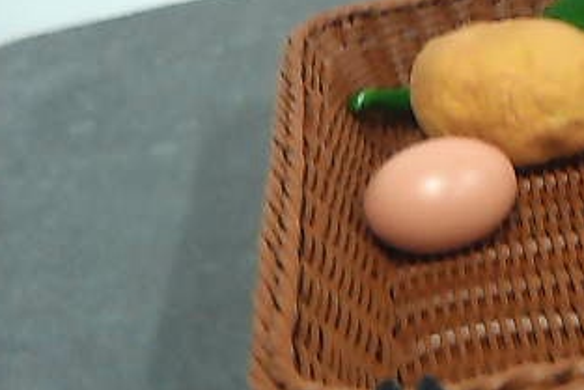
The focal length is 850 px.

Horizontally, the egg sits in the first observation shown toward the right.
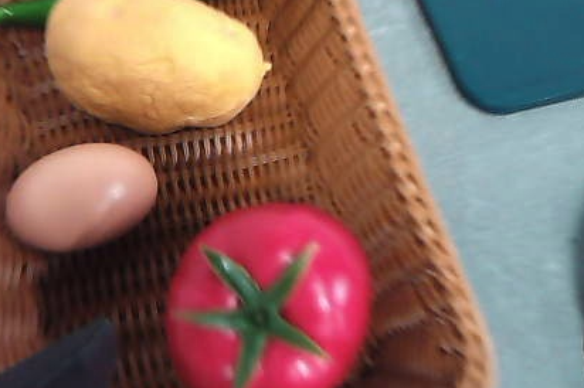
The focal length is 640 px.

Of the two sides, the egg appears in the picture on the left.
